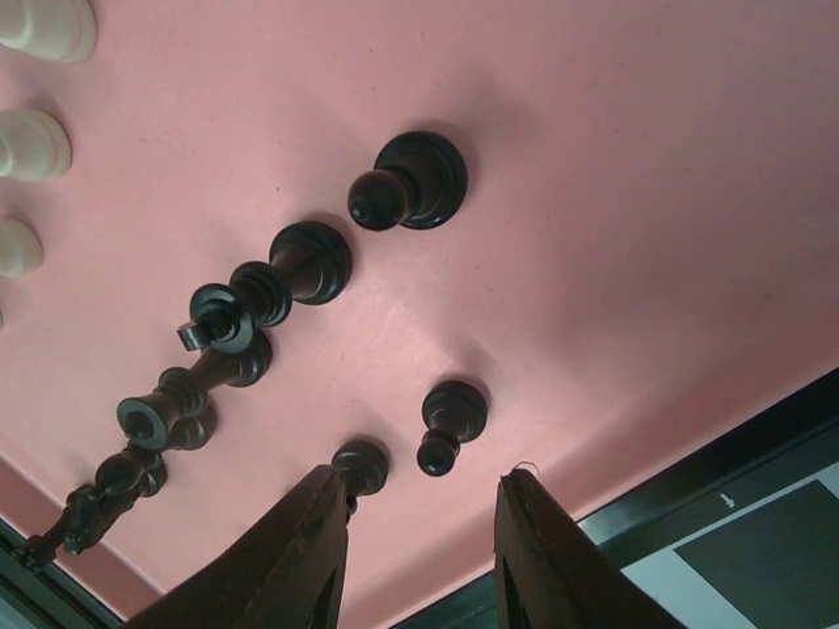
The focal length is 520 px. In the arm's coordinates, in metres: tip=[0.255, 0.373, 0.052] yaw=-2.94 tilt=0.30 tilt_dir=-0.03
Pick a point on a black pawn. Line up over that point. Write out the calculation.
Black pawn: pixel (445, 423)
Going straight down, the gripper lands at: (450, 439)
Offset right in the image ~ -0.003 m
Offset up in the image ~ 0.000 m
Image right, in the arm's axes = (cos(yaw), sin(yaw)) = (cos(-2.94), sin(-2.94)) = (-0.980, -0.200)
Image up, in the arm's axes = (-sin(yaw), cos(yaw)) = (0.200, -0.980)
Move = offset right * image right + offset up * image up = -0.003 * (-0.980, -0.200) + 0.000 * (0.200, -0.980) = (0.003, 0.001) m
New position = tip + move = (0.255, 0.373) + (0.003, 0.001) = (0.258, 0.374) m
Distance to move = sqrt(0.003**2 + 0.001**2) = 0.003 m
Lined up before the move (within 0.02 m)? 0.003 < 0.02, so yes
